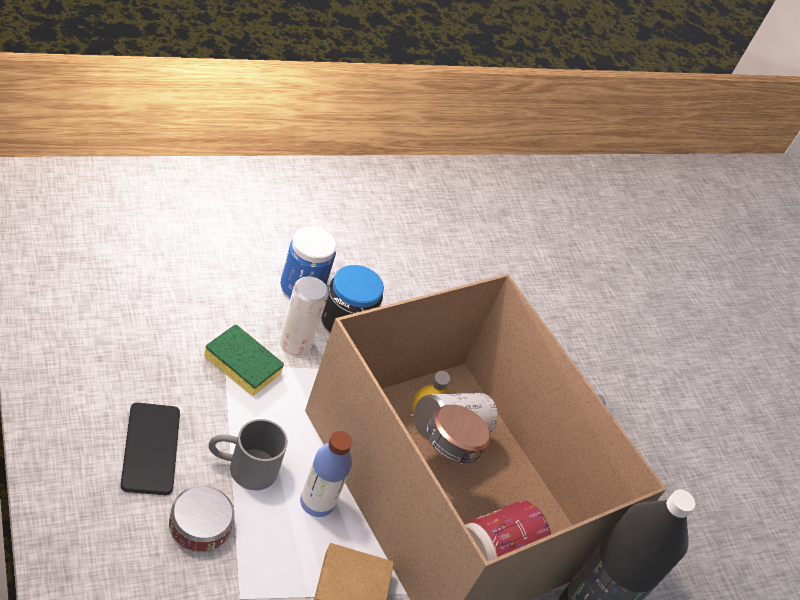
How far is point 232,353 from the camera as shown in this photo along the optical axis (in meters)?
1.64

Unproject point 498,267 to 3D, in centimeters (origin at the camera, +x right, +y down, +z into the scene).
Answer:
(17.9, -5.9, 196.3)

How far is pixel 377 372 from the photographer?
165.3 centimetres

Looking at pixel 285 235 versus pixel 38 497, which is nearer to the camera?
pixel 38 497

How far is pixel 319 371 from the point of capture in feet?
5.13

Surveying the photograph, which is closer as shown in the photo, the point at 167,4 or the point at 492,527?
the point at 492,527

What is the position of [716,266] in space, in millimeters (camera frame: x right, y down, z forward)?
(624, -66, 2128)

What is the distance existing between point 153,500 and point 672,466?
83.0 cm

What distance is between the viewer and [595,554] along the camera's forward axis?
4.710ft

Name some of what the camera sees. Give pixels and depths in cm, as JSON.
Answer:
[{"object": "can", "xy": [201, 518], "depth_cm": 143.8}]

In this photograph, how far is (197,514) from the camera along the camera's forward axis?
1.44 m

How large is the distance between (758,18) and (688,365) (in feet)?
10.03

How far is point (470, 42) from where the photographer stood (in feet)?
12.55

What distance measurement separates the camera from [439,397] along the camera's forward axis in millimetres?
1540

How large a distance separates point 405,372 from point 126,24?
2135 mm

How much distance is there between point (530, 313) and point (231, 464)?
0.49m

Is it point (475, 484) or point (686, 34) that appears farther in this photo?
point (686, 34)

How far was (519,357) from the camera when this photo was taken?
1646 mm
